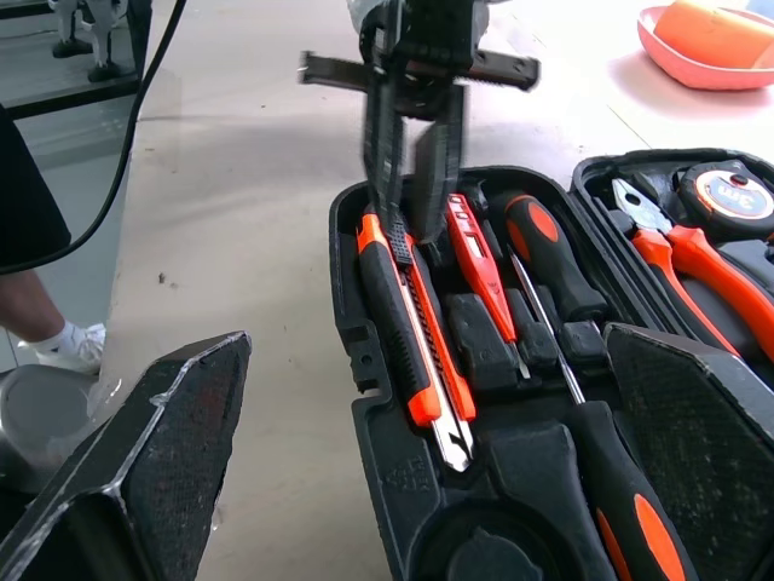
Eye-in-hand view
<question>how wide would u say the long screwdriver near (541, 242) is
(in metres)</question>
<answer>Roughly 0.022 metres</answer>
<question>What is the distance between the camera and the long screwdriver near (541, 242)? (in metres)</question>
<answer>Roughly 0.243 metres</answer>
